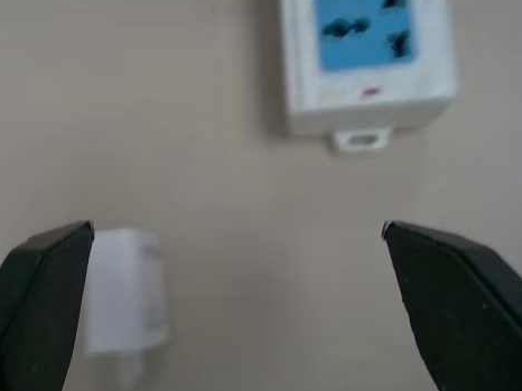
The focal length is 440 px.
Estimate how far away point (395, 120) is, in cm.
16.4
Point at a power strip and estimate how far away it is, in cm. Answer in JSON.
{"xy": [371, 72], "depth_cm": 15.2}
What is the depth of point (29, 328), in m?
0.068
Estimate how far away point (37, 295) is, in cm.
7.1
